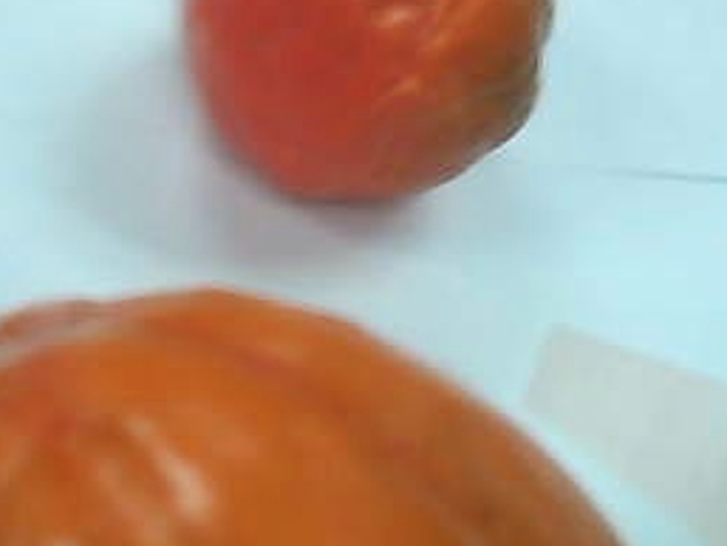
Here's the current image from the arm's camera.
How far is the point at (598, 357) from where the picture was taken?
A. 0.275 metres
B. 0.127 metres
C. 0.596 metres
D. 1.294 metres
A
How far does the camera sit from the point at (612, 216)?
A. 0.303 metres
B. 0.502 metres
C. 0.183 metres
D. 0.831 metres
A
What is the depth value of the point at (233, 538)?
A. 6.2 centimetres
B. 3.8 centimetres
A
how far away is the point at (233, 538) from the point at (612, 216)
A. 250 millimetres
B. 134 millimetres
A
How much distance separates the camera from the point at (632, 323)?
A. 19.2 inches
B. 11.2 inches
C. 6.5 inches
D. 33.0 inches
B
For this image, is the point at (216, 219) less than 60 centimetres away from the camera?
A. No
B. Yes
B
